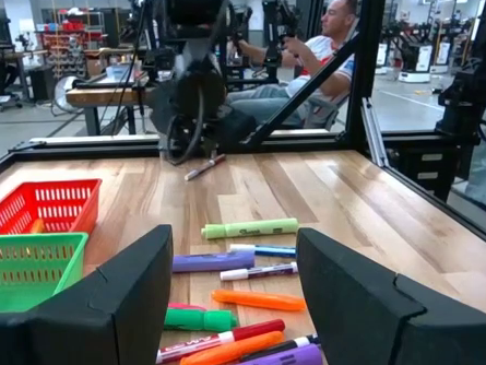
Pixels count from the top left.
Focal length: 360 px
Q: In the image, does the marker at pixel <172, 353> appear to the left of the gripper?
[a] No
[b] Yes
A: [b] Yes
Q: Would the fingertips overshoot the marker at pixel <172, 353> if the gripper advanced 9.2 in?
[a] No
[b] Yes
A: [b] Yes
